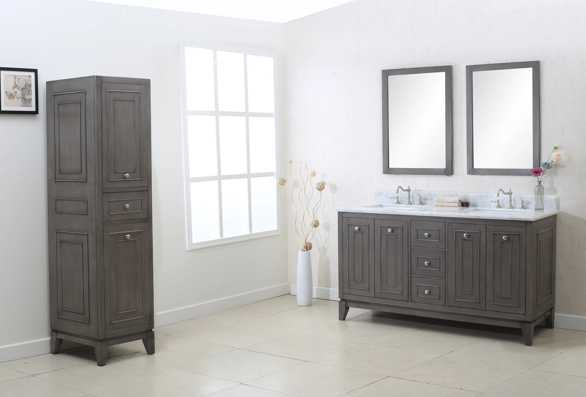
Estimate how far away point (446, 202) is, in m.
5.14
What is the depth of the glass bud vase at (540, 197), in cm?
480.5
